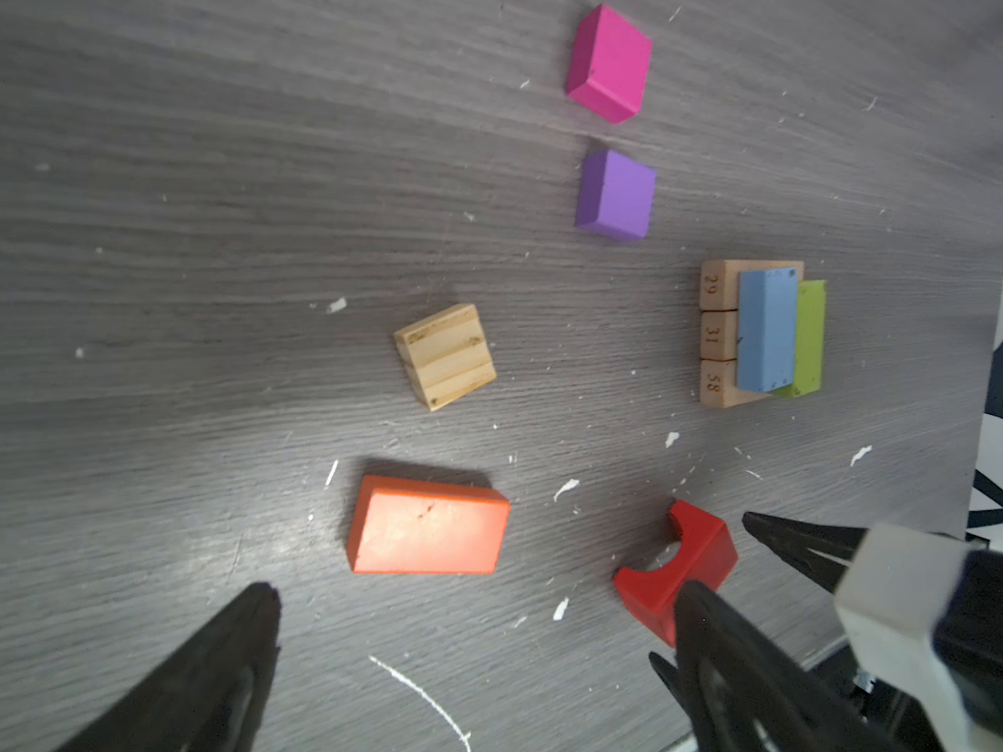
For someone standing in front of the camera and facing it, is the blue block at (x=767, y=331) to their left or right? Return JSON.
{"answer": "left"}
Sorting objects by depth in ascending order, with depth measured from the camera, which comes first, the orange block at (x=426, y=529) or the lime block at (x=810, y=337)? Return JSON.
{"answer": "the orange block"}
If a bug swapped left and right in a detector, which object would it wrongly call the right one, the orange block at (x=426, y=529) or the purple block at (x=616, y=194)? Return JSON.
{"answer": "the orange block"}
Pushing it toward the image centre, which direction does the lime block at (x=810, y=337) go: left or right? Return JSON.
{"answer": "left"}
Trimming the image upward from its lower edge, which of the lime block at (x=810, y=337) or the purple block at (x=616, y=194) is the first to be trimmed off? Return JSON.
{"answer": "the lime block"}
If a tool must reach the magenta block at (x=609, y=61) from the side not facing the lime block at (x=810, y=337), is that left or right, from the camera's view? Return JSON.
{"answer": "left"}
